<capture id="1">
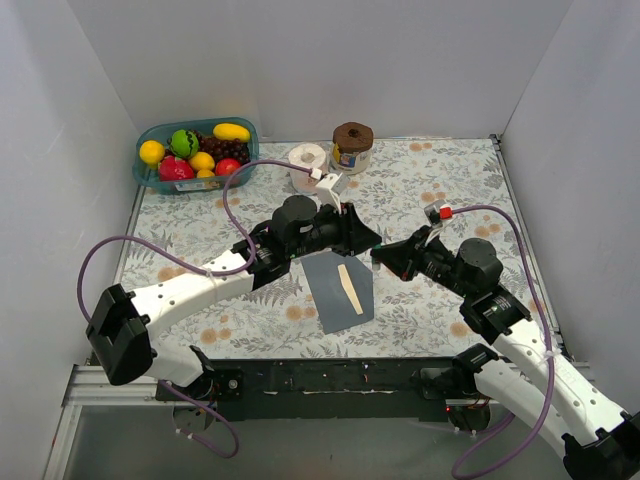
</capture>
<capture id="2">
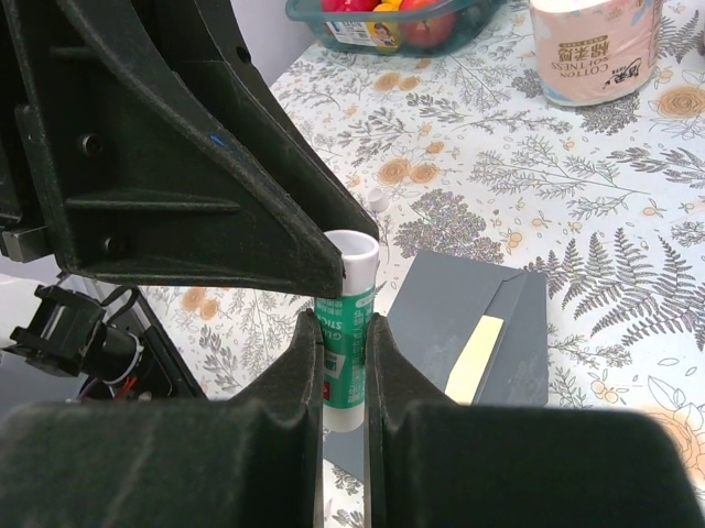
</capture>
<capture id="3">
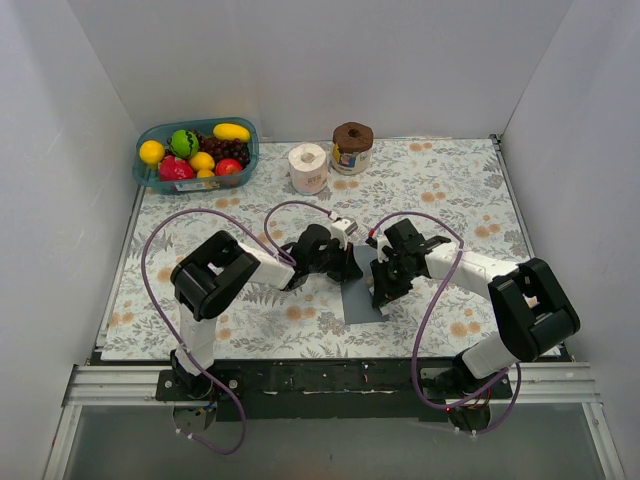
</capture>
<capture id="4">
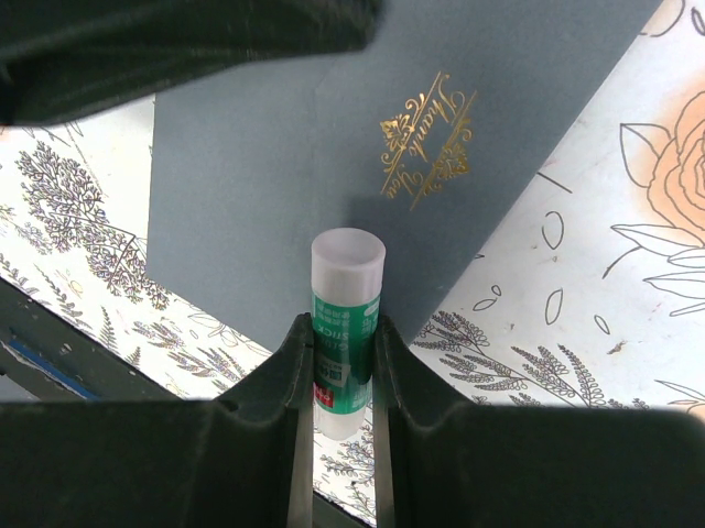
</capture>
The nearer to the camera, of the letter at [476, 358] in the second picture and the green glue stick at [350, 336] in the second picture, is the green glue stick.
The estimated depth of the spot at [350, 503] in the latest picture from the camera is 22.8 cm.
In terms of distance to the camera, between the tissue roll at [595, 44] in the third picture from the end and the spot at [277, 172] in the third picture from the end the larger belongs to the tissue roll at [595, 44] in the third picture from the end.
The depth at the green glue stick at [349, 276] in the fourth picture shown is 10.8 cm.
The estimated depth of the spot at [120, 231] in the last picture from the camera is 18.0 cm.
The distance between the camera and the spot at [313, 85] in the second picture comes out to 70.6 cm.
